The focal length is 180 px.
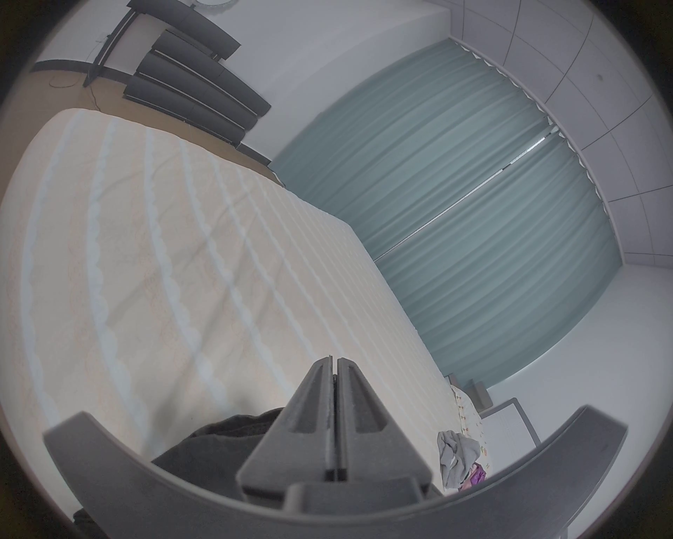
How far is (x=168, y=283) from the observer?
0.491 ft

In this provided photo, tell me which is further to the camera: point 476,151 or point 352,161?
point 352,161

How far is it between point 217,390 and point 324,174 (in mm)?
1987

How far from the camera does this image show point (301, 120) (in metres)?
1.746

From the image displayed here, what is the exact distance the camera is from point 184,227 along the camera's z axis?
7.91 inches

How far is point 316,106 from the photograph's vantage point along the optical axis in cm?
160.7

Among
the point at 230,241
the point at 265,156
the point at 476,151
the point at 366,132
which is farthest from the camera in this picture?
the point at 265,156

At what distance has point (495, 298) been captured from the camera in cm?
126.0

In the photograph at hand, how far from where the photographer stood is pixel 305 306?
335 millimetres

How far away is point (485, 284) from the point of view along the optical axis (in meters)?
1.282

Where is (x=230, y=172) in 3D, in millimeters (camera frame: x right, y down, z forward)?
(-251, -231, 366)

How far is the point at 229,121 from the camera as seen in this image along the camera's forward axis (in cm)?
127.0

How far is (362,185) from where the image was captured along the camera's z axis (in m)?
1.623

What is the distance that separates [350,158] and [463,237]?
1.281m

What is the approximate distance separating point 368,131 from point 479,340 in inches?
88.79

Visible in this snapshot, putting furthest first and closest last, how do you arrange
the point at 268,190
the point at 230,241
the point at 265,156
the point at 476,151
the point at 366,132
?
the point at 265,156 > the point at 366,132 > the point at 476,151 > the point at 268,190 > the point at 230,241

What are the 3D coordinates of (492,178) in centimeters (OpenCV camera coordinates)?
(133.8, -78.1, 115.8)

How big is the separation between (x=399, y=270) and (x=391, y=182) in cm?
79.7

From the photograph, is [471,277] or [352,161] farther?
[352,161]

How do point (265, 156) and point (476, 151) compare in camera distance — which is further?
point (265, 156)

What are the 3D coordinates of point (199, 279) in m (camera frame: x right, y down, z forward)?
(-0.162, 0.011, 0.187)

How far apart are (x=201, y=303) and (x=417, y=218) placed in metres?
1.610

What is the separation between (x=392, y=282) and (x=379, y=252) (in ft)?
0.947
